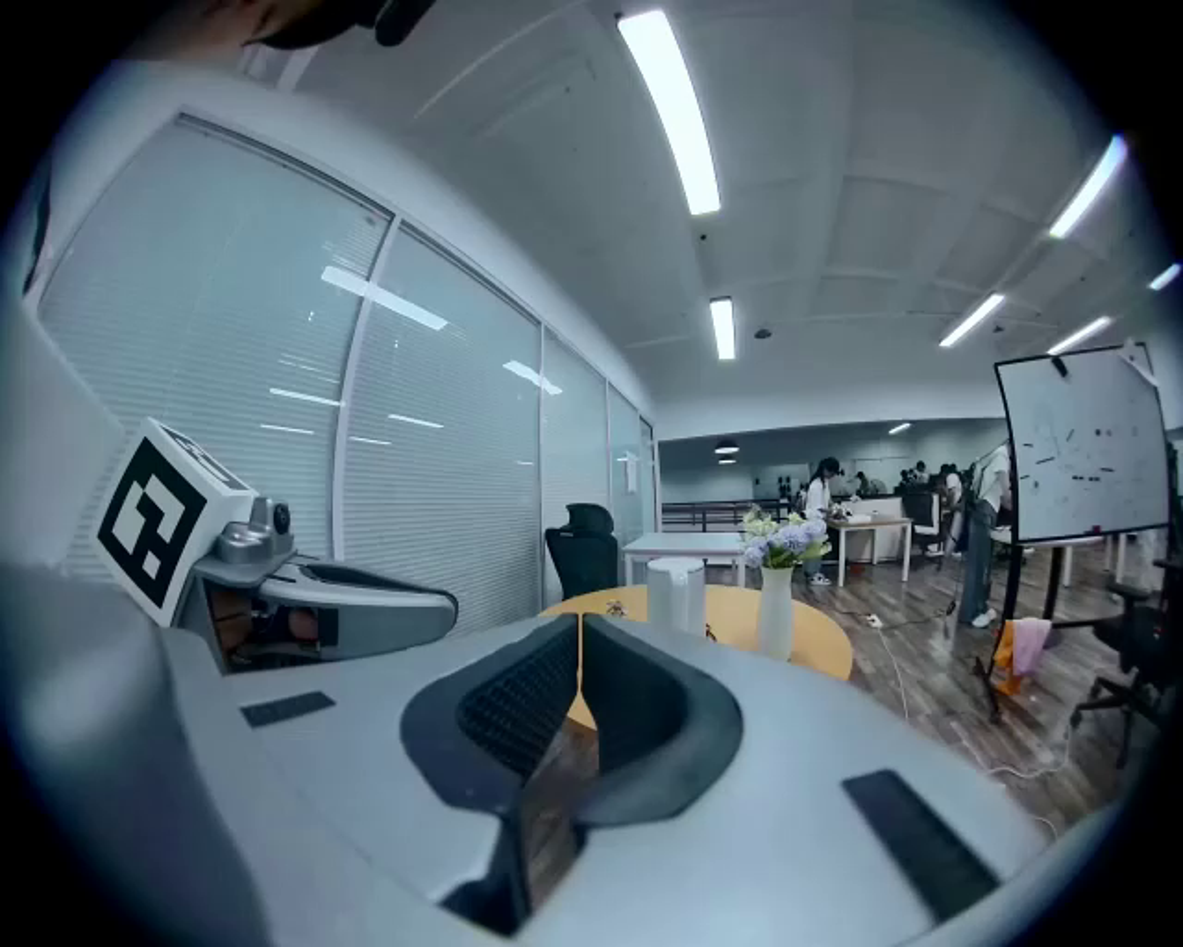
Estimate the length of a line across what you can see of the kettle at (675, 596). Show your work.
Actual size ≈ 11.7 cm
Endpoints: (649, 596), (705, 596)
Size in the image = 705 - 649 = 56 px
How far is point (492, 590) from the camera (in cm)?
121.6
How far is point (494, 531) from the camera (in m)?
1.267
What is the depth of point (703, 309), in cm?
305.6
